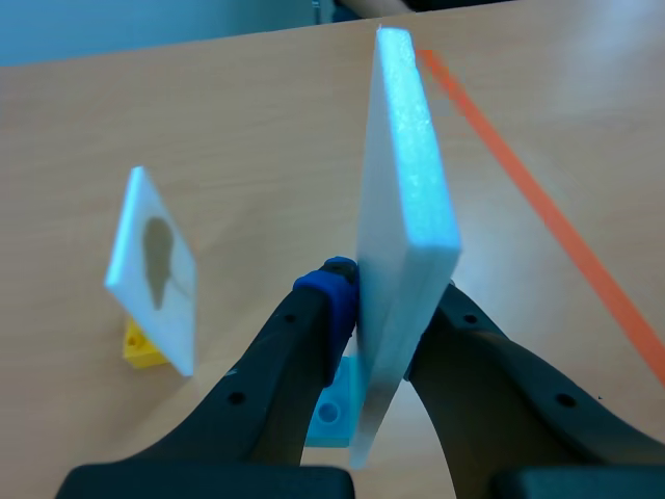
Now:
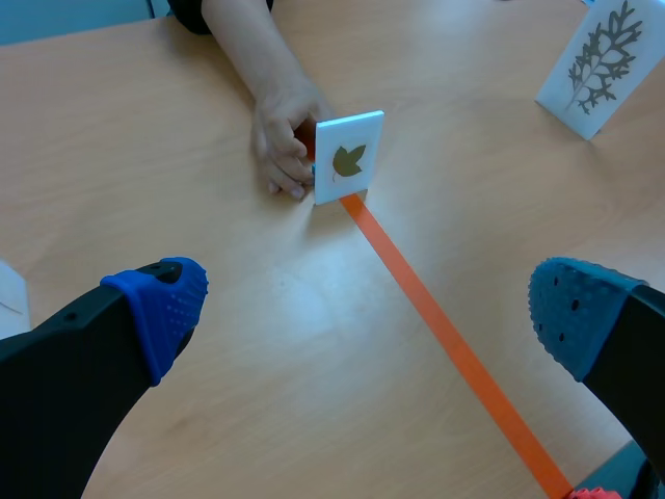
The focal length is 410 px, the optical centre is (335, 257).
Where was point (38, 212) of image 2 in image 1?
[215, 196]
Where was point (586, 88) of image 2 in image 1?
out of view
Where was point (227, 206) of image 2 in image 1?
hidden
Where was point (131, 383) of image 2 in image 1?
on the gripper
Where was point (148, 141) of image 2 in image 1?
[331, 139]
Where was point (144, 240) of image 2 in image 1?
[320, 244]
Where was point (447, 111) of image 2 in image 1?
out of view
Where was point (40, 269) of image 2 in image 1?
[209, 257]
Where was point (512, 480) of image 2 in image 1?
out of view
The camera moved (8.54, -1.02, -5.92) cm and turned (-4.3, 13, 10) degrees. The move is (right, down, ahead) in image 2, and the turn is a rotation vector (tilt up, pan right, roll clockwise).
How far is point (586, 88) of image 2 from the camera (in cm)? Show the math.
Same point in image 1: out of view, so can't triangulate
Depth by eye ≈ 47.1 cm
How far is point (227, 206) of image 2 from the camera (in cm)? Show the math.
Same point in image 1: hidden, so can't triangulate
Depth by eye ≈ 39.5 cm
